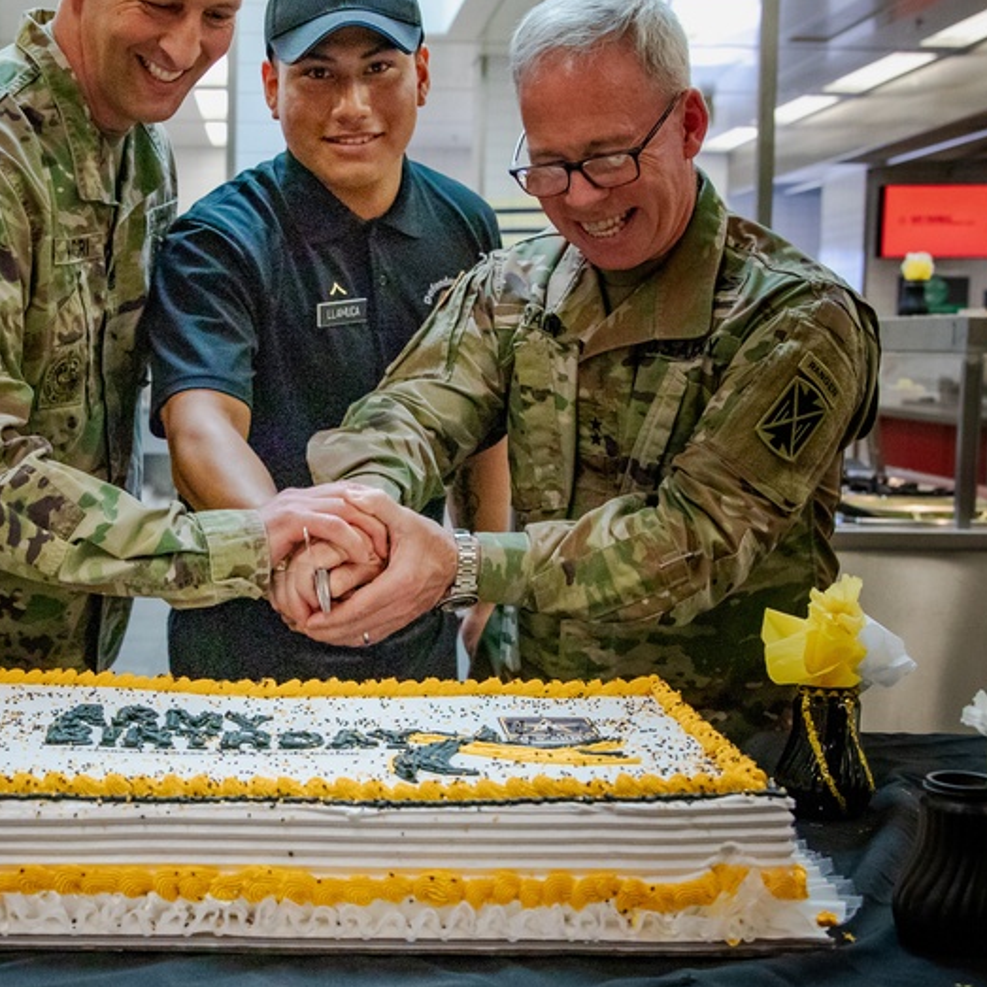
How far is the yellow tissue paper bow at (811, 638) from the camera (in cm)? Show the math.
Edge pixels: (844, 575), (844, 688)
Real size ≈ 12.1 cm
Size in pixels = 688 - 575 = 113 px
Focal length ≈ 1440 px
Distance = focal length · real size / size in pixels = 1440 · 12.1 / 113 = 154.2 cm
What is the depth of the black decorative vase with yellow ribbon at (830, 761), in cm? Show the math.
Edge pixels: (824, 688), (824, 820)
Real size ≈ 14.5 cm
Size in pixels = 820 - 688 = 132 px
Distance = focal length · real size / size in pixels = 1440 · 14.5 / 132 = 158.2 cm
